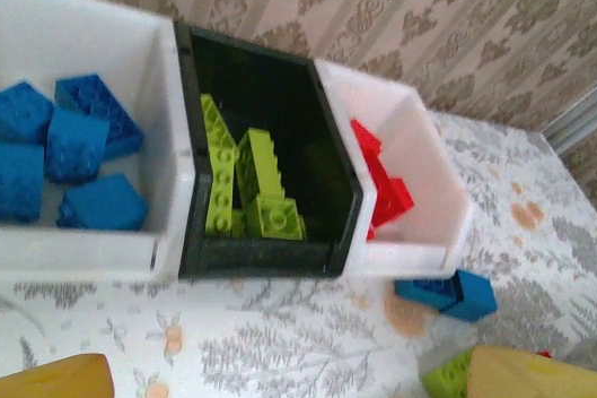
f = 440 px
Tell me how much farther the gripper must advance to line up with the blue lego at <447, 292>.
24.1 centimeters
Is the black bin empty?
No, there are lime green bricks inside it.
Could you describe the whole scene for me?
Three open bins, two white and one black between them, sit side by side on a pale surface with a floral pattern, holding blue, lime green and red toy bricks. A few more bricks lie loose in front of the bins, and two yellowish gripper fingers reach in from the bottom edge. Behind everything is a beige and brown patterned wall.
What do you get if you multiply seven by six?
Seven times six is forty-two.
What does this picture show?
It shows toy building bricks sorted by colour into open bins on a floral-patterned surface, with a gripper's fingertips in the foreground.
